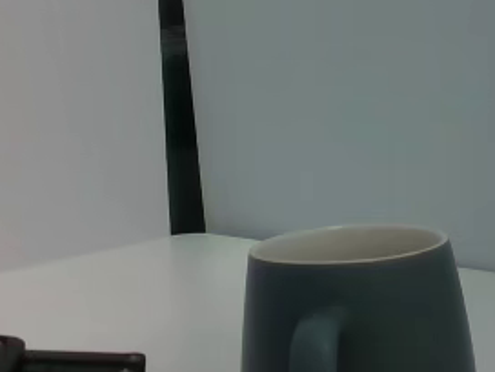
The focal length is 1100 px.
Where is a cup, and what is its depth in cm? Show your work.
Location: (357, 341)
Edge pixels: (242, 361), (474, 361)
Size in pixels = 474 - 242 = 232 px
Physical size ≈ 8.8 cm
Distance = focal length × physical size / size in pixels = 1100 × 8.8 / 232 = 41.7 cm
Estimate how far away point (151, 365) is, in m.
0.579
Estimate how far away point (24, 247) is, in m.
0.879
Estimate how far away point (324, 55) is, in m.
0.859
